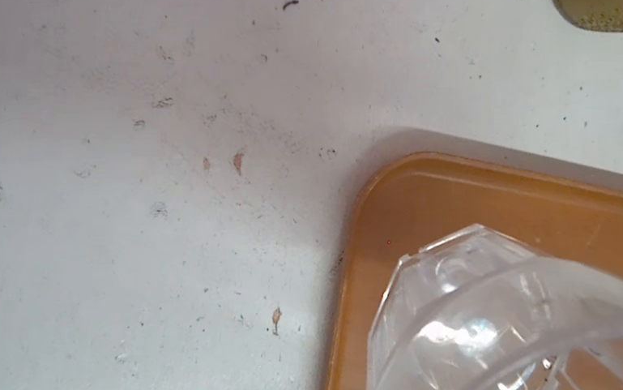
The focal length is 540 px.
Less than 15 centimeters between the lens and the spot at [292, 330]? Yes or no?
No.
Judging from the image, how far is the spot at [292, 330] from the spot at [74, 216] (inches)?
The distance is about 3.7 inches.
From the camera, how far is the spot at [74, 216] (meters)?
0.214 meters from the camera.
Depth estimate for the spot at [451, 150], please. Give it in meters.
0.249 meters or so.
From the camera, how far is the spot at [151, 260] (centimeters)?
It's about 22.0 centimeters away.
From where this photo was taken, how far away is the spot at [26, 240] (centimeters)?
About 21.1 centimeters.
